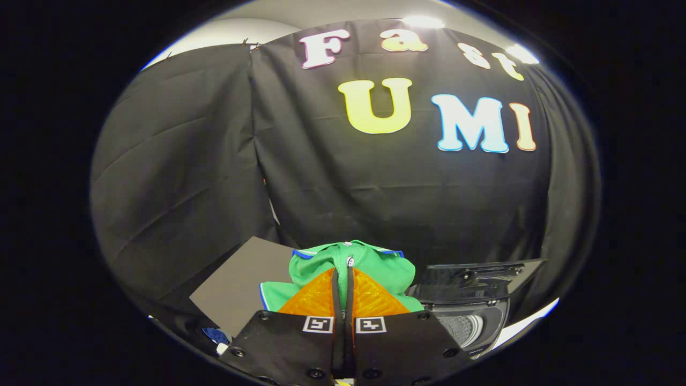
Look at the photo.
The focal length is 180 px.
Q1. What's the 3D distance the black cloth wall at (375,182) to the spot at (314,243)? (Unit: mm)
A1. 582

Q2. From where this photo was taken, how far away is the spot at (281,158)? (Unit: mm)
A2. 836

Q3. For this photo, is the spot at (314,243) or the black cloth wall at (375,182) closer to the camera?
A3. black cloth wall at (375,182)

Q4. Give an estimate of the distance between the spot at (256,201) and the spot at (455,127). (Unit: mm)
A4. 1055

